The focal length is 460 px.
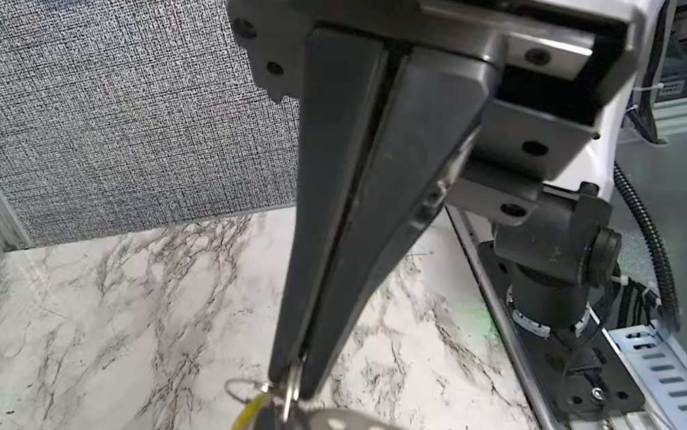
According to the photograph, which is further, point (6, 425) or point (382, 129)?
point (6, 425)

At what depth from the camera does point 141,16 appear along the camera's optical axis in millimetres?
571

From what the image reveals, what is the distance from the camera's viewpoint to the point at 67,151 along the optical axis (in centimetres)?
67.3

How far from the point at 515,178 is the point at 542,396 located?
34.4 centimetres

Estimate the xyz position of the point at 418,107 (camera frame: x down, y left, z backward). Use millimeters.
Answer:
(-23, -16, -105)

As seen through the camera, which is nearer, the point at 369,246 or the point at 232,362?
the point at 369,246

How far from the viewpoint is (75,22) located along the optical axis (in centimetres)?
56.4

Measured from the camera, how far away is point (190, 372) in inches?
19.18

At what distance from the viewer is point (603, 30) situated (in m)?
0.115

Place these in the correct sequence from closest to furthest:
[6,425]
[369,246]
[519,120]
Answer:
[369,246] < [519,120] < [6,425]

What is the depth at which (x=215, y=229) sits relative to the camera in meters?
0.672

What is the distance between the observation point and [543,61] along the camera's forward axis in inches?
4.73

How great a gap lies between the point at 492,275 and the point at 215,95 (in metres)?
0.428

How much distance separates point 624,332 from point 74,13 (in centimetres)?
72.2

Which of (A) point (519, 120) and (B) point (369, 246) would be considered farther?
(A) point (519, 120)

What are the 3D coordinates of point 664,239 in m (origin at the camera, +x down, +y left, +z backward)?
(0.020, -0.343, -0.560)

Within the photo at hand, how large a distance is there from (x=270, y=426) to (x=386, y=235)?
44 millimetres

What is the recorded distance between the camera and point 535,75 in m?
0.126

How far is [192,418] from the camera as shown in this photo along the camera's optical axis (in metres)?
0.448

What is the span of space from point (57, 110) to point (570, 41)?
0.724 metres

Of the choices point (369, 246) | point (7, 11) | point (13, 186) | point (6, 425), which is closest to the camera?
point (369, 246)

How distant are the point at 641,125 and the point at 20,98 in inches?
35.65

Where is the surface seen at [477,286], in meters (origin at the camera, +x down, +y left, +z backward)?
(0.070, -0.141, -0.537)
